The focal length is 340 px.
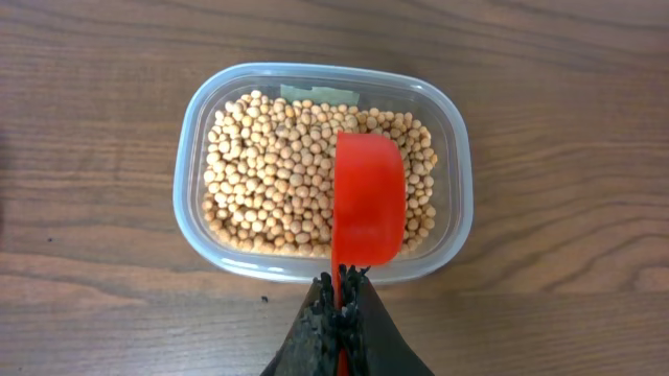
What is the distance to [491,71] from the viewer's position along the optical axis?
11.77 inches

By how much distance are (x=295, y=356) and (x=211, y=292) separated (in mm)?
187

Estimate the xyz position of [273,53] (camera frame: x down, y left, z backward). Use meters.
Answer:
(-0.108, 0.047, -0.277)

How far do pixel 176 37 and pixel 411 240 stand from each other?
23.9 centimetres

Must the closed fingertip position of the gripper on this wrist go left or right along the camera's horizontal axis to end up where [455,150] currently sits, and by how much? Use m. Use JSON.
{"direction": "right", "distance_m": 0.073}

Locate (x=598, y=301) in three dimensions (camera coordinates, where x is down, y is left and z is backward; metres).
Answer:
(0.089, -0.207, -0.260)

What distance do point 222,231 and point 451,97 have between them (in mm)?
216

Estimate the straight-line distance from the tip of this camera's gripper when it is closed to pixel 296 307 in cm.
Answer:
14.9

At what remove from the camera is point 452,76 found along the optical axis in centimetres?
29.3

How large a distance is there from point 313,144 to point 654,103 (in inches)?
13.14

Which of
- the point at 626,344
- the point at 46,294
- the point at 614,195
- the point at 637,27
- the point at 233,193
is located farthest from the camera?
the point at 637,27

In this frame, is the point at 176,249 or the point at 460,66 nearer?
the point at 176,249

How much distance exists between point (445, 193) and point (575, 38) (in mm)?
250

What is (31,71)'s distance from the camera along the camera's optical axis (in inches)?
9.78

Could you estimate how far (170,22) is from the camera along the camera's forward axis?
0.892 ft

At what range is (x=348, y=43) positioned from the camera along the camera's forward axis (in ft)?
0.944

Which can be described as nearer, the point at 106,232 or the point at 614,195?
the point at 106,232

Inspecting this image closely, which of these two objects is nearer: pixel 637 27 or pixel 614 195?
pixel 614 195

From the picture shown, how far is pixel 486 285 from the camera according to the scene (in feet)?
0.828

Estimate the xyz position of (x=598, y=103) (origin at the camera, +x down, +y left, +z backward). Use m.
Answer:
(-0.075, -0.243, -0.305)

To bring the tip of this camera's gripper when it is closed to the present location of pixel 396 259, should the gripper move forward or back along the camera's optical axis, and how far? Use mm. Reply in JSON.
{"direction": "forward", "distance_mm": 95}

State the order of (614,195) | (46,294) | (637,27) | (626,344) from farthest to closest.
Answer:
(637,27) > (614,195) > (626,344) > (46,294)

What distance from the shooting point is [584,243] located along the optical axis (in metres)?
0.270

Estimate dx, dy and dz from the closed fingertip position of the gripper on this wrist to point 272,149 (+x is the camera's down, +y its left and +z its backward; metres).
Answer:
(-0.056, 0.034, -0.104)

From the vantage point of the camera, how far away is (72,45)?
0.257m

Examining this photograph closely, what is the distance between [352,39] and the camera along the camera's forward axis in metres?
0.289

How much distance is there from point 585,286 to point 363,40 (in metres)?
0.268
